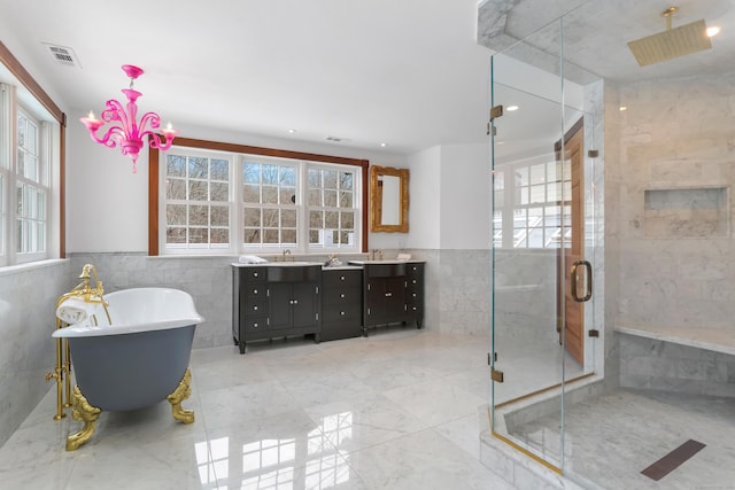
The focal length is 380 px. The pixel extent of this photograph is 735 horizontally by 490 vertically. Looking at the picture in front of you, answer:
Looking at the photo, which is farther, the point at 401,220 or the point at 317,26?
the point at 401,220

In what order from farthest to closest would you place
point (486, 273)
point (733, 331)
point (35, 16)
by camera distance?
point (486, 273), point (733, 331), point (35, 16)

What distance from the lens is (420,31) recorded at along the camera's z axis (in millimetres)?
2408

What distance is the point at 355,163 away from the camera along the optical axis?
537cm

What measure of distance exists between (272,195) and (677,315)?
431 centimetres

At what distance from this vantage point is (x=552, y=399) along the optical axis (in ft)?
7.54

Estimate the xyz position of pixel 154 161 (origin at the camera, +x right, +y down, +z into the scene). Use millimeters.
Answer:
(-2354, -926, 4148)

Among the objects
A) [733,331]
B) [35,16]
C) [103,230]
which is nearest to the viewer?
[35,16]

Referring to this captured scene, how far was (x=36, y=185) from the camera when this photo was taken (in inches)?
124

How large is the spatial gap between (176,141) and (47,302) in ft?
6.86

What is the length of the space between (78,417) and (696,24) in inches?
174

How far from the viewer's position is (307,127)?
438 centimetres

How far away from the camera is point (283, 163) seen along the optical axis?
4.96 meters

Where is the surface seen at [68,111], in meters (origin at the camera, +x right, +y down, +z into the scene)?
(-2.99, -1.33, 3.75)

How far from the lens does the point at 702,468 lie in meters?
1.88

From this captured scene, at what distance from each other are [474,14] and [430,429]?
2.56m

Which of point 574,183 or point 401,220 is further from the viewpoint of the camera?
point 401,220

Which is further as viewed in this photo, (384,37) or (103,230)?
(103,230)

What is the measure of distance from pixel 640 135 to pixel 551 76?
0.95 meters

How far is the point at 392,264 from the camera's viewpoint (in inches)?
198

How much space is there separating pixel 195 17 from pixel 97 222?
2689 millimetres

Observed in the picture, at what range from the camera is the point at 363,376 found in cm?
336

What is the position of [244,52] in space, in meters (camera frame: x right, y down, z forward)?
(-0.87, -1.37, 2.66)
